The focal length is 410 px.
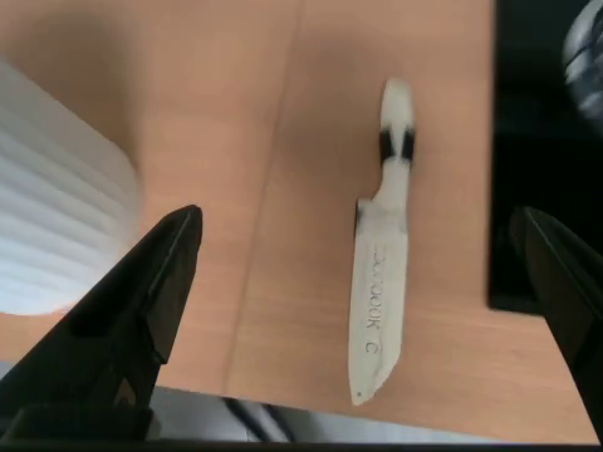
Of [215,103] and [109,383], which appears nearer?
[109,383]

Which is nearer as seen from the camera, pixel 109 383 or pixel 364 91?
pixel 109 383

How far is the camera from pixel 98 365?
0.07m

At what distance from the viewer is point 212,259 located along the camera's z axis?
36.3 cm

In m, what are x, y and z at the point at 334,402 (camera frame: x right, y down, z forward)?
(0.027, 0.140, 0.327)

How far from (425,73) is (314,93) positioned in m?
0.11

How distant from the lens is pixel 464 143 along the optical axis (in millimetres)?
378

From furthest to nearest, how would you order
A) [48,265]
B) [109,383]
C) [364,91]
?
1. [364,91]
2. [48,265]
3. [109,383]

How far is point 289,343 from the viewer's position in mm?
339

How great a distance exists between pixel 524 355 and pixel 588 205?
14.9 cm

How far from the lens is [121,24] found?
0.45 metres

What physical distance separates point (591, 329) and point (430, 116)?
13.29 inches

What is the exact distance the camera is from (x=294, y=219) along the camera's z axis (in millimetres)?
369

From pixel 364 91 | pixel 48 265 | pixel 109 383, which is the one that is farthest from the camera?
pixel 364 91

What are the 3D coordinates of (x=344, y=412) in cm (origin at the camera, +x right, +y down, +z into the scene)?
(3.5, 14.8, 32.6)

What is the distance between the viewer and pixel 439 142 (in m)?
0.38

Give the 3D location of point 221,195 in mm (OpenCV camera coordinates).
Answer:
(-71, -28, 380)

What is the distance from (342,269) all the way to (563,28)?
337mm

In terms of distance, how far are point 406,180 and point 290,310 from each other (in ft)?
0.49

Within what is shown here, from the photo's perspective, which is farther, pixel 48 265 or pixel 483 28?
pixel 483 28

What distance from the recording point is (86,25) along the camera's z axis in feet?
1.47

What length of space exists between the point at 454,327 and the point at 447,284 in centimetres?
3.5

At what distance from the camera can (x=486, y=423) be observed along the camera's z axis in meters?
0.32
